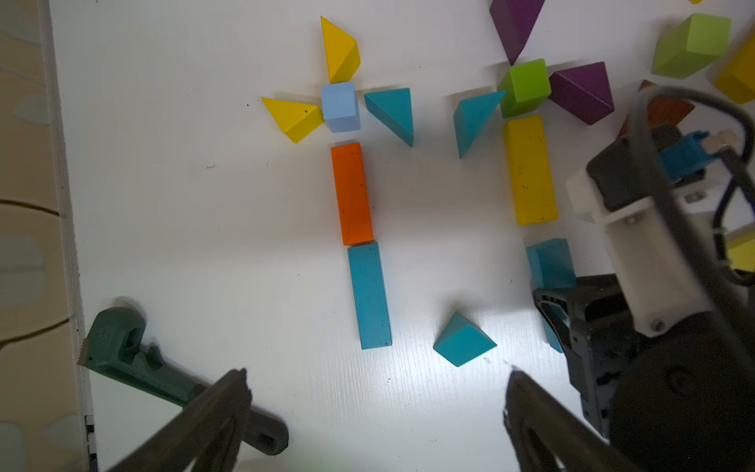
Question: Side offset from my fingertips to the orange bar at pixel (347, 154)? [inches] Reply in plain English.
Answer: My estimate is 1.1 inches to the left.

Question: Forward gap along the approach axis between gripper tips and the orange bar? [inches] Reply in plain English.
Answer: 7.6 inches ahead.

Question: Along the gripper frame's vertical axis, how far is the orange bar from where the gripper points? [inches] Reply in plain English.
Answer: The orange bar is 1.5 inches up.

